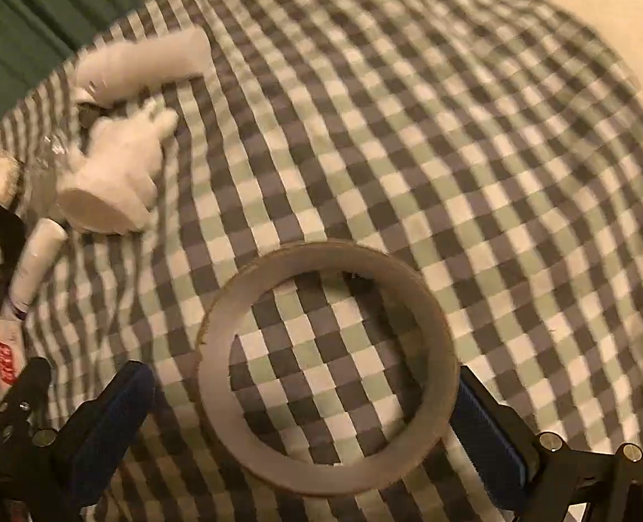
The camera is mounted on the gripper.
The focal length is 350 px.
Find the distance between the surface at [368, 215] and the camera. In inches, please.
4.8 in
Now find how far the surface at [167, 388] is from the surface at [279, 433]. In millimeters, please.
46 mm
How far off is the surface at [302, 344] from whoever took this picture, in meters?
0.117 m
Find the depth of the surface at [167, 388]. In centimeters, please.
11.5 cm
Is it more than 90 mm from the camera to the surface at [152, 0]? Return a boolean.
true
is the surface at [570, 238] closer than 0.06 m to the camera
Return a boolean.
false
